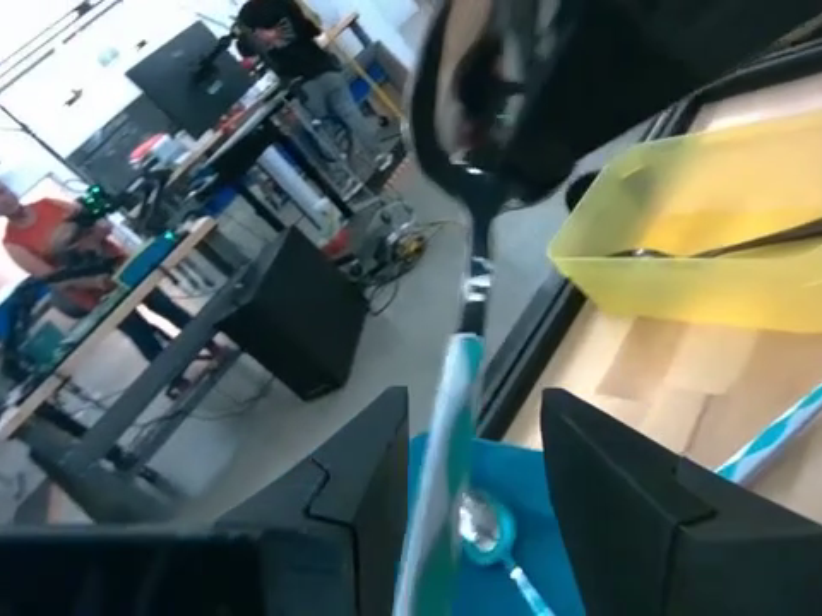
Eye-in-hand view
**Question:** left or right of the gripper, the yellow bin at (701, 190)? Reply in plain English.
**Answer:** Relative to the end effector, the yellow bin falls on the right.

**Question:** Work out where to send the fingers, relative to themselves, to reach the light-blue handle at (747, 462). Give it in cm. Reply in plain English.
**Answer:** To touch the light-blue handle at (747, 462), the robot must shift its gripper 15 cm right, 11 cm down and 13 cm forward.

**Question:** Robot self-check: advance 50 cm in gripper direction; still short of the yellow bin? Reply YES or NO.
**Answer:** NO

